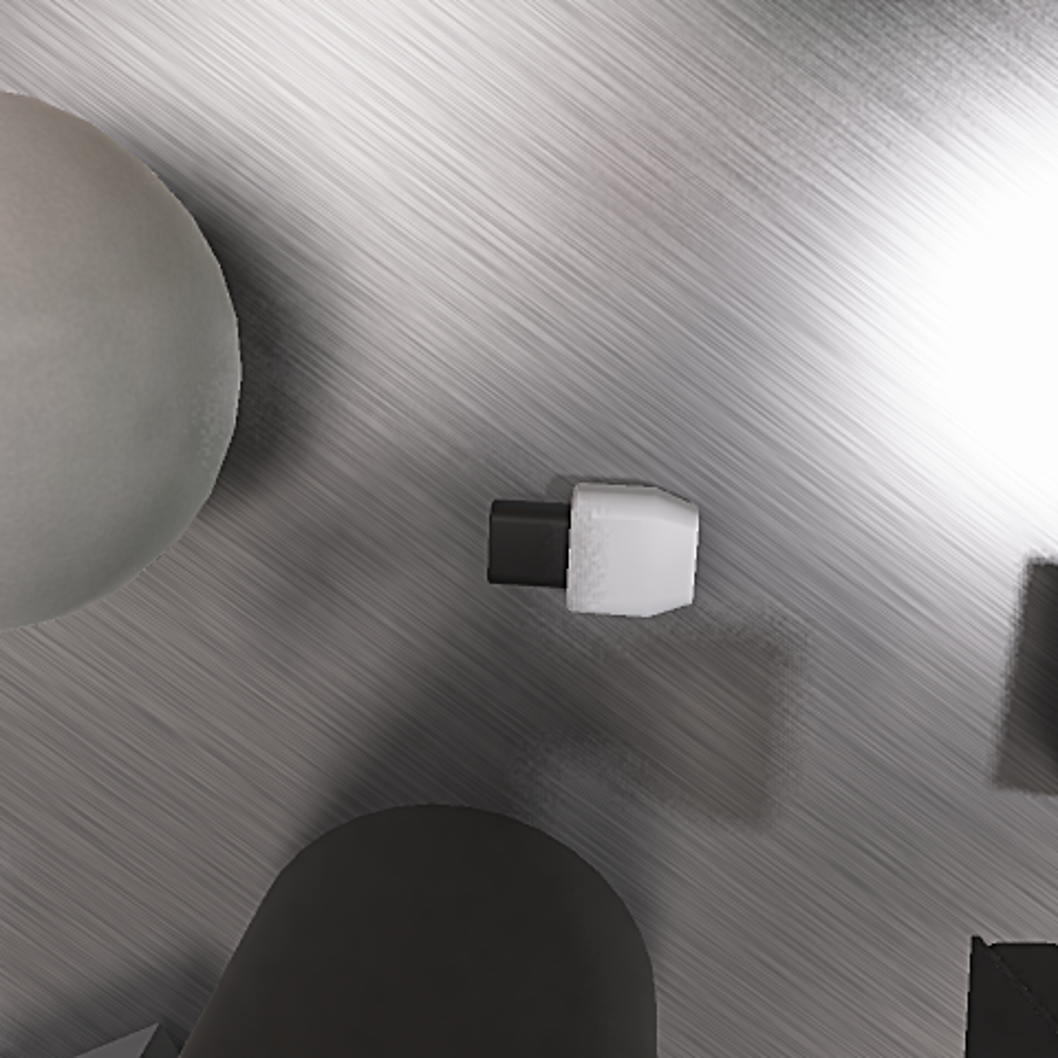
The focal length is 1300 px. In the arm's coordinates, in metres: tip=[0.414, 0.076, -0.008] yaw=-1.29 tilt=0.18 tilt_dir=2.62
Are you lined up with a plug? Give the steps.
Plug: pixel (600, 547)
Going straight down, the gripper lands at: (519, 764)
Error right in the image ≈ 0.011 m
Error up in the image ≈ 0.038 m
Image right, in the arm's axes = (cos(yaw), sin(yaw)) = (cos(-1.29), sin(-1.29)) = (0.277, -0.961)
Image up, in the arm's axes = (-sin(yaw), cos(yaw)) = (0.961, 0.277)
Move = error right × image right + error up × image up = 0.011 × (0.277, -0.961) + 0.038 × (0.961, 0.277) = (0.040, 0.000) m
Target = tip + move = (0.414, 0.076) + (0.040, 0.000) = (0.454, 0.076) m
Distance to move = √(0.040² + 0.000²) = 0.040 m
Lined up (within 0.02 m)? 0.040 ≥ 0.02, so no
